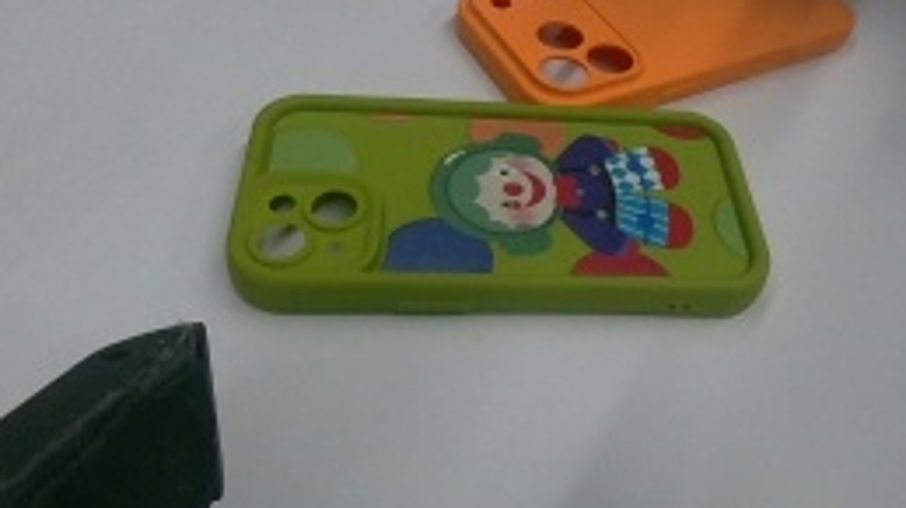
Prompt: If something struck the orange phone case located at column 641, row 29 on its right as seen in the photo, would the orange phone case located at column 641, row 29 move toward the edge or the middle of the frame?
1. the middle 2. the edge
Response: 1

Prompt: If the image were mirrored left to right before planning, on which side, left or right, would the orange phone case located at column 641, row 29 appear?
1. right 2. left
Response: 2

